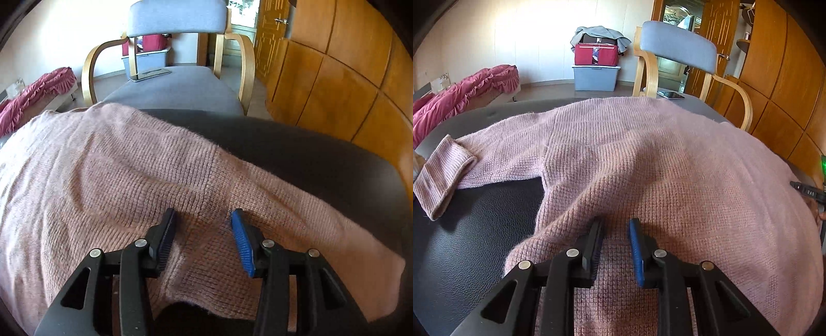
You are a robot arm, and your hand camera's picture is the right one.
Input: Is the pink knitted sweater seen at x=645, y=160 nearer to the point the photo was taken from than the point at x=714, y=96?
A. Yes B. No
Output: A
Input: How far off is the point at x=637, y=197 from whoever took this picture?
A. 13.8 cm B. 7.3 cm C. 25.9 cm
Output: A
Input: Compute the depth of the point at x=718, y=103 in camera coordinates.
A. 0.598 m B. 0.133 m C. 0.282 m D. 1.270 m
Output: D
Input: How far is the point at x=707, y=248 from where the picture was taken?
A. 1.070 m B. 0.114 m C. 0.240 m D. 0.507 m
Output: B
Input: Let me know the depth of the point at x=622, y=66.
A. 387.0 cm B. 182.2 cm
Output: B
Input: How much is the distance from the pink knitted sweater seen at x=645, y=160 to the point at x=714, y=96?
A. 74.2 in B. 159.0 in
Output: A
